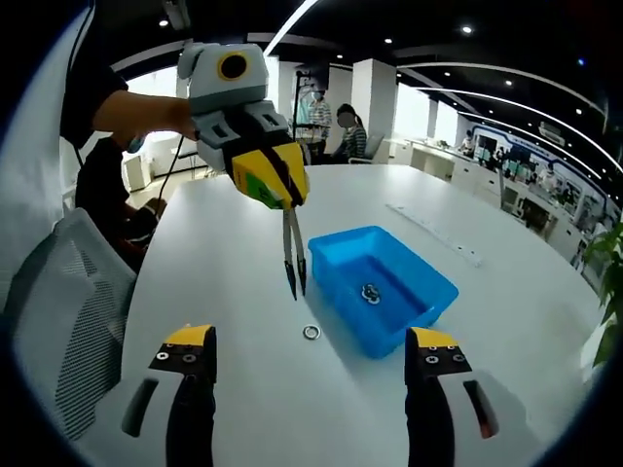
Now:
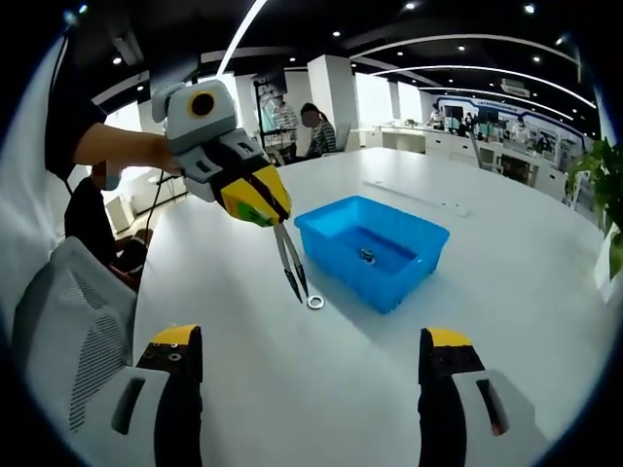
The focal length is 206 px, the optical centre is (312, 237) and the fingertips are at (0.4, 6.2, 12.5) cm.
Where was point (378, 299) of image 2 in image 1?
[372, 344]
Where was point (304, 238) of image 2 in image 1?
[314, 261]
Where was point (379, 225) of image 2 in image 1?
[391, 261]
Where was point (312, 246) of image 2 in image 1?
[321, 271]
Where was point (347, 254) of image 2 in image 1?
[352, 288]
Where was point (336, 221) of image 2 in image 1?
[349, 250]
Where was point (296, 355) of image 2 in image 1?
[282, 381]
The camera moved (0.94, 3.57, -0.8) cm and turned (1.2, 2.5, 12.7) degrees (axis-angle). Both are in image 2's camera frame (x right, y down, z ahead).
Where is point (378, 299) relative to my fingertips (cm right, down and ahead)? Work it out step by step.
Match in image 1: (372, 344)
Lens distortion: too large to triangulate
Depth by eye ≈ 18.3 cm
Right of the camera ≈ 6.2 cm
Down from the camera ≈ 5.8 cm
From the fingertips = (right, down, depth) - fingertips = (6.2, 5.8, 18.3) - (0.4, 6.2, 12.5) = (5.8, -0.4, 5.8) cm
Between the fingers? no
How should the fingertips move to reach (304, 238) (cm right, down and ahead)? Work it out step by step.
Match in image 1: (314, 261)
Lens distortion: small
Corrected for the turn = (314, 261) rotated by (-1.2, -2.5, -12.7) degrees = (311, 265)
Shift in y = 265 - 238 = 27 px
Pixels from centre = 265 - 237 = 28 px
Depth = (focal length × move down - pixels from centre × move ahead) / shift = (206 × 3.57 - 28 × (-0.8)) / 27 = (735.42 - (-22.4)) / 27 = 757.82 / 27 = 28.1 cm
Right of the camera = (x - centre x) × depth / focal length = (304 - 312) × 28.1 / 206 = -1.1 cm
Down from the camera = (y - centre y) × depth / focal length = (238 - 237) × 28.1 / 206 = 0.1 cm
From the fingertips = (right, down, depth) - fingertips = (-1.1, 0.1, 28.1) - (0.4, 6.2, 12.5) = (-1.5, -6.1, 15.6) cm
Between the fingers? no
